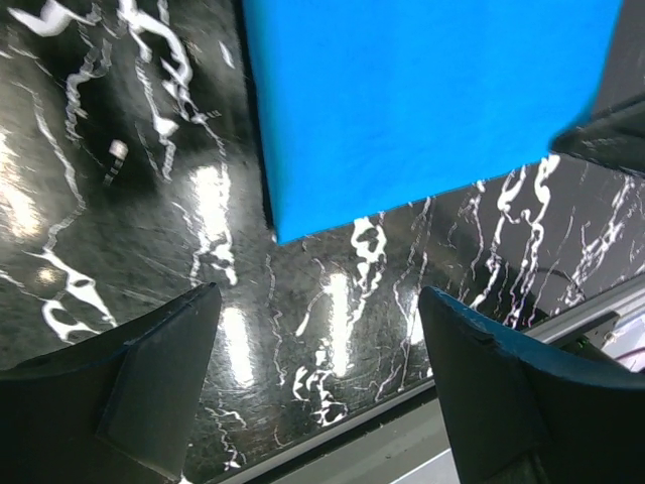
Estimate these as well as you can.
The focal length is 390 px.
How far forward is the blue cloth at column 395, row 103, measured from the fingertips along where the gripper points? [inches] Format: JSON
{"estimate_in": 3.9}
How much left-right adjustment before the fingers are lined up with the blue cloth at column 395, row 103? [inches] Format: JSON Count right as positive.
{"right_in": 1.5}
